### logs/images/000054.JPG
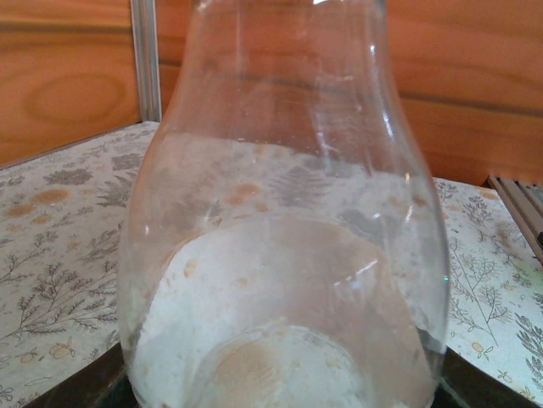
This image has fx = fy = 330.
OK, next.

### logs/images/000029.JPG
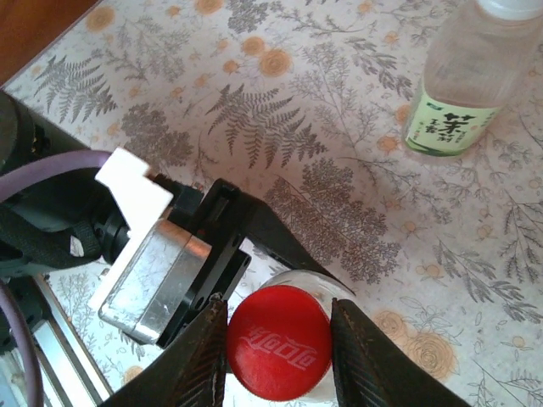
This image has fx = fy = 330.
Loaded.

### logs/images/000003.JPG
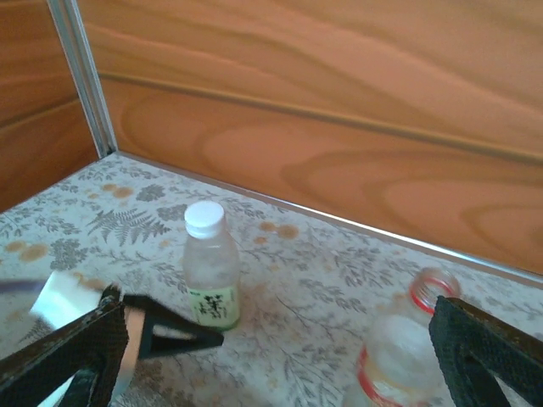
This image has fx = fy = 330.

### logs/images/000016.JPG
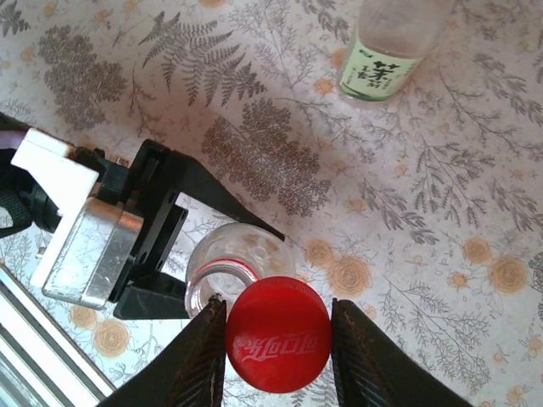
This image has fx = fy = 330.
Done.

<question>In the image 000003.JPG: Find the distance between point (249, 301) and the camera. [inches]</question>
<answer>19in</answer>
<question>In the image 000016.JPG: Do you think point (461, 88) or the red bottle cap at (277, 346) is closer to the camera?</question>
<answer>The red bottle cap at (277, 346)</answer>
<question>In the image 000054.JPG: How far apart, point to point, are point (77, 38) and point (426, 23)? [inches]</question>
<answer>24in</answer>
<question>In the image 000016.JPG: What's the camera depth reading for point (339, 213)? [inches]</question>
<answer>14in</answer>
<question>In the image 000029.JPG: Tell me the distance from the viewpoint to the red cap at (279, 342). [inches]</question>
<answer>4in</answer>
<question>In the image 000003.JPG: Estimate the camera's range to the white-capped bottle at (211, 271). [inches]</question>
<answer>14in</answer>
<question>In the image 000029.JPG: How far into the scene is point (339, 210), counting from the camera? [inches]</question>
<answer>14in</answer>
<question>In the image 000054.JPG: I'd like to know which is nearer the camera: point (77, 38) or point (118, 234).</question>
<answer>Point (118, 234)</answer>
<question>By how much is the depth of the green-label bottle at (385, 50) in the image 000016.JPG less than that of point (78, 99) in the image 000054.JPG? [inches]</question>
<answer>14in</answer>
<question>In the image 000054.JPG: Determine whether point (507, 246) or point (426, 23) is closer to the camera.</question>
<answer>Point (507, 246)</answer>
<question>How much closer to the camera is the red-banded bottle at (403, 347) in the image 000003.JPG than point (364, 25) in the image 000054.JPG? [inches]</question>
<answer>12in</answer>
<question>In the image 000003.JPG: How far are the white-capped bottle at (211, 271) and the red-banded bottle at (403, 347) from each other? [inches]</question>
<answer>8in</answer>
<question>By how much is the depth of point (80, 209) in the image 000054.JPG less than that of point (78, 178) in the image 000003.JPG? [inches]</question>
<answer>13in</answer>
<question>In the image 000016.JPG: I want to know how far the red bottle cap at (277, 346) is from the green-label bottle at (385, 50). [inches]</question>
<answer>10in</answer>
